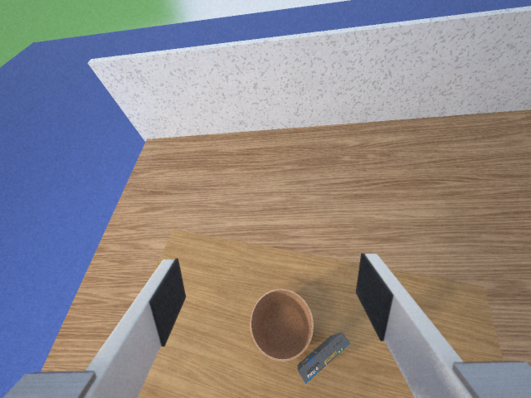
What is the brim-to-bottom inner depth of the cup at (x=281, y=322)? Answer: ~7.8cm.
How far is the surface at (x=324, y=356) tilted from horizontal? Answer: ~0°.
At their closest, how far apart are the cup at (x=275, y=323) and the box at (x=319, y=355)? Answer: ~1.0cm.
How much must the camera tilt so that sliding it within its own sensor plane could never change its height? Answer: ~34°.
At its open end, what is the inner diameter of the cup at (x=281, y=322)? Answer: ~9.0cm.
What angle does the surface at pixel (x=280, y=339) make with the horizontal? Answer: ~0°.
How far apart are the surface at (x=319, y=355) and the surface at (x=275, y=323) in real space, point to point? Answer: ~13.6cm.
